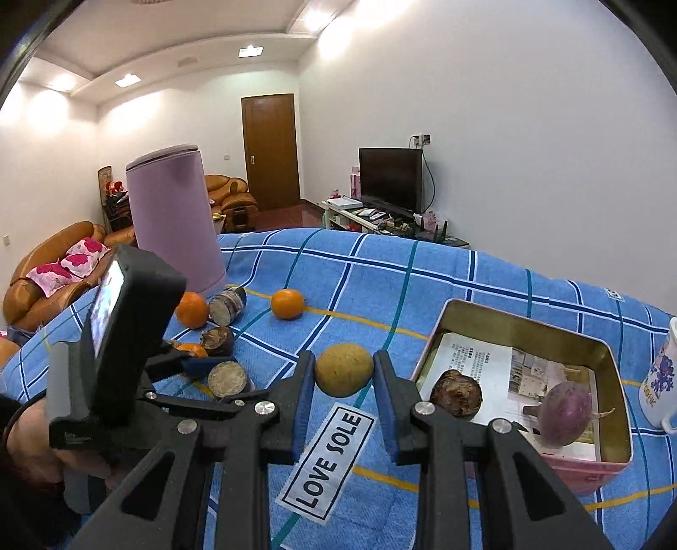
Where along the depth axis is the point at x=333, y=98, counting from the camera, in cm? 251.9 cm.
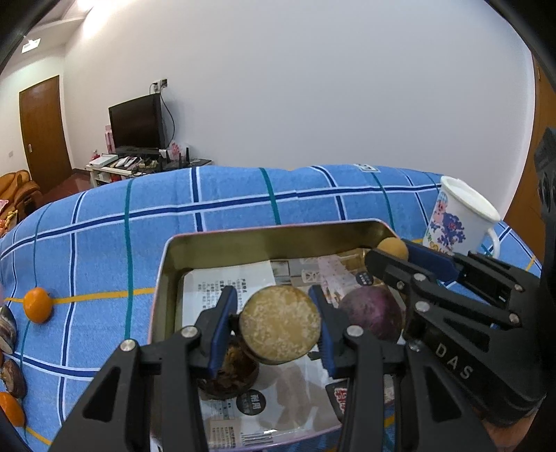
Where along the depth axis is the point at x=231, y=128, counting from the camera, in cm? 122.8 cm.
